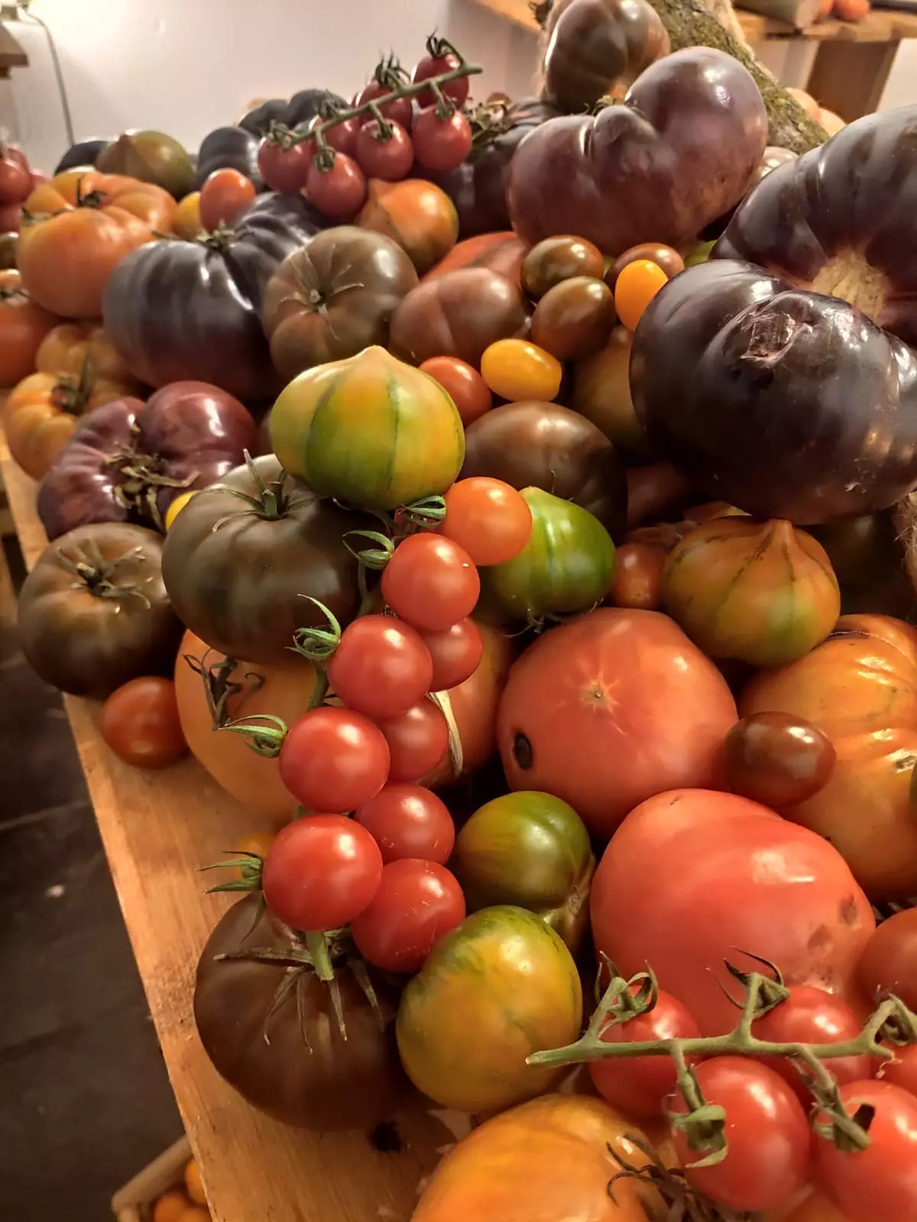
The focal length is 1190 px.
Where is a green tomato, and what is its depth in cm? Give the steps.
Location: (529, 861)
Edge pixels: (471, 816), (588, 907)
Span in pixels = √((588 - 471)² + (907 - 816)²) = 148 px
Physical span ≈ 4.6 cm
Distance = focal length × physical span / span in pixels = 1190 × 4.6 / 148 = 37.0 cm
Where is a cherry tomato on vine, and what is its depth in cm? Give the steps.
Location: (643, 1072)
Edge pixels: (617, 1110), (674, 997)
Span in pixels = √((674 - 617)² + (1110 - 997)²) = 127 px
Physical span ≈ 3.2 cm
Distance = focal length × physical span / span in pixels = 1190 × 3.2 / 127 = 30.0 cm
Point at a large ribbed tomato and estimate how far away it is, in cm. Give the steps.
Location: (613, 715)
Edge pixels: (498, 739), (727, 688)
Span in pixels = √((727 - 498)² + (739 - 688)²) = 235 px
Physical span ≈ 7.8 cm
Distance = focal length × physical span / span in pixels = 1190 × 7.8 / 235 = 39.5 cm
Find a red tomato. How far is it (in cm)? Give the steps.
Location: (724, 901)
Edge pixels: (596, 871), (871, 930)
Span in pixels = √((871 - 596)² + (930 - 871)²) = 281 px
Physical span ≈ 8.1 cm
Distance = focal length × physical span / span in pixels = 1190 × 8.1 / 281 = 34.3 cm
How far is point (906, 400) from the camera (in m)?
0.380
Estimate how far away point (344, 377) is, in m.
0.373
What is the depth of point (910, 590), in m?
0.451
